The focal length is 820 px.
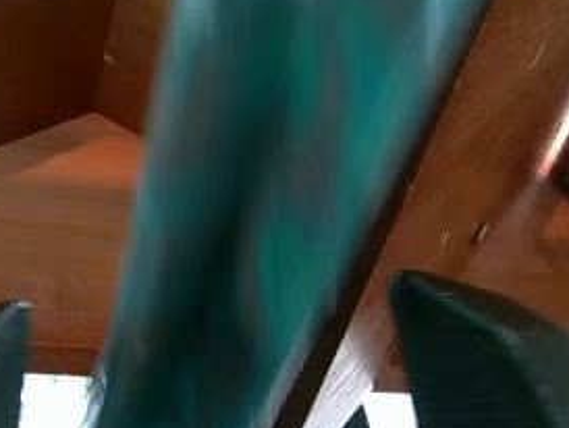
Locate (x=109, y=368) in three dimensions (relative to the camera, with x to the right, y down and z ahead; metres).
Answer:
(-0.021, 0.019, 0.097)

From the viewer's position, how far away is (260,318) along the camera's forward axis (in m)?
0.09

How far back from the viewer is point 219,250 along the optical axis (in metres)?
0.09

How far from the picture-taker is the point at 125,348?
94 millimetres

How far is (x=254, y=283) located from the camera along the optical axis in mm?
90

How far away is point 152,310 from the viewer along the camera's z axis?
90 millimetres

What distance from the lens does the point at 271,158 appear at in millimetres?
85

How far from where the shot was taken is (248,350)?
9.4 cm

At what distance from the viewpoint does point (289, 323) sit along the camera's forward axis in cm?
9.2

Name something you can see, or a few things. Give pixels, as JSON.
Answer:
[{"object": "book", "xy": [304, 190]}]
